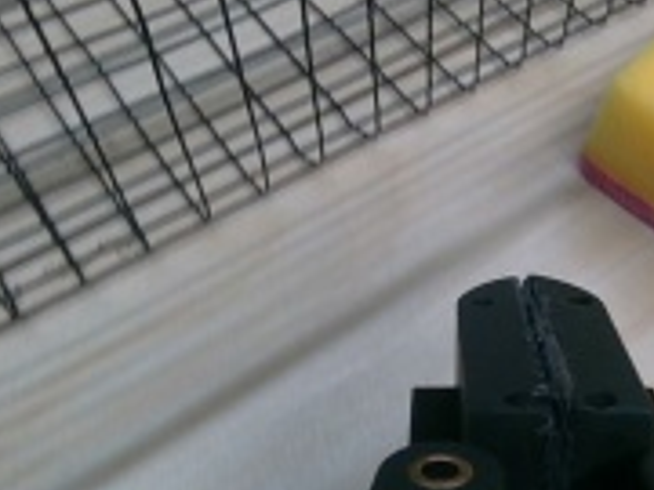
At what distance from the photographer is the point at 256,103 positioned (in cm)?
18.6

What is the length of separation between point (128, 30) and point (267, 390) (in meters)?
0.102

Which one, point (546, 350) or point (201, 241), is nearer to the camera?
point (546, 350)

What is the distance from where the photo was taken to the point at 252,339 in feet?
0.508

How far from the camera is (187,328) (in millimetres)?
157

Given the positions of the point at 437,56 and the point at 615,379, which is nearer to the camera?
the point at 615,379

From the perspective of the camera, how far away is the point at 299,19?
20.1cm

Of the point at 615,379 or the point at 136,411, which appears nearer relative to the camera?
the point at 615,379

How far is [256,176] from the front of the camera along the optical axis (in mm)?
176

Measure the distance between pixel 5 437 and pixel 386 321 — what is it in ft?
0.234

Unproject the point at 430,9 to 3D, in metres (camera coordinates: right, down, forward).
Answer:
(0.024, -0.054, 0.183)

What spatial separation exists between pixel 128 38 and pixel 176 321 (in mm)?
80

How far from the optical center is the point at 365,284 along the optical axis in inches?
6.26

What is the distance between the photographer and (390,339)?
15.2 cm

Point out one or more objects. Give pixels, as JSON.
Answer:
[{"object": "mesh", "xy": [45, 128]}]

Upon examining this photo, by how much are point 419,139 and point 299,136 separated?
27 millimetres

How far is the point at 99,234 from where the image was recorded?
0.171 meters

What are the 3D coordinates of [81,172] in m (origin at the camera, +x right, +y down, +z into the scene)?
(-0.051, -0.015, 0.179)
